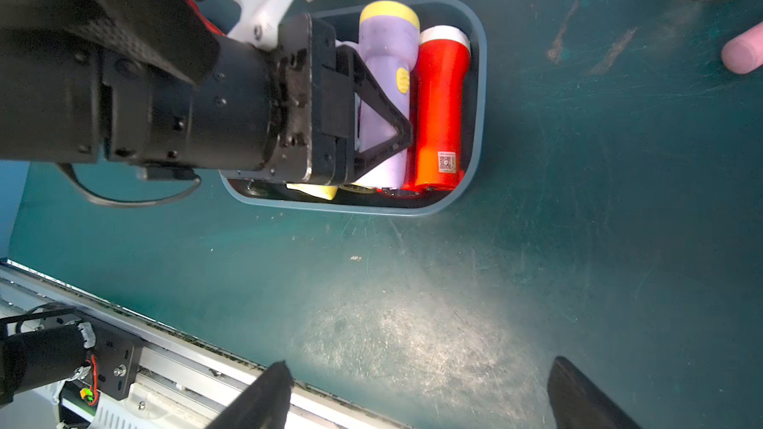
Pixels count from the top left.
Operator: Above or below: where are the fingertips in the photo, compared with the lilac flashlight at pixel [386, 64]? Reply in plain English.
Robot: In the photo, the fingertips are below the lilac flashlight at pixel [386, 64].
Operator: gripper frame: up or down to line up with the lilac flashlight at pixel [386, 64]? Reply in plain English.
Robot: To aim directly at the lilac flashlight at pixel [386, 64], the end effector must shift, in its own frame, up.
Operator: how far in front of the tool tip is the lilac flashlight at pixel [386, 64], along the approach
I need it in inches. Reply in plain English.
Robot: Along the gripper's pointing direction, the lilac flashlight at pixel [386, 64] lies ahead of the fingertips by 6.9 inches.
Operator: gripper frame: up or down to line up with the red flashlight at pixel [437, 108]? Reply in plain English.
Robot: To aim directly at the red flashlight at pixel [437, 108], the end effector must shift, in its own frame, up.
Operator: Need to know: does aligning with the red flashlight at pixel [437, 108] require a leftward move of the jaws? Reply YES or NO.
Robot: NO
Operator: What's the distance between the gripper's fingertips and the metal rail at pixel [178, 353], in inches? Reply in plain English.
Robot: From the fingertips, the distance to the metal rail at pixel [178, 353] comes to 15.0 inches.
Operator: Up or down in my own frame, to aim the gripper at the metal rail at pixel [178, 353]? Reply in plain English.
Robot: For pointing at the metal rail at pixel [178, 353], the required vertical shift in the gripper frame is down.
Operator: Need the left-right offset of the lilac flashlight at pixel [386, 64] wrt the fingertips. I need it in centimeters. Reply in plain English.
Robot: The horizontal offset in the image from the tool tip to the lilac flashlight at pixel [386, 64] is 1.9 centimeters to the left.
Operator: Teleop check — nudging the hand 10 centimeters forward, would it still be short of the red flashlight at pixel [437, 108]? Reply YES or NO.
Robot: YES
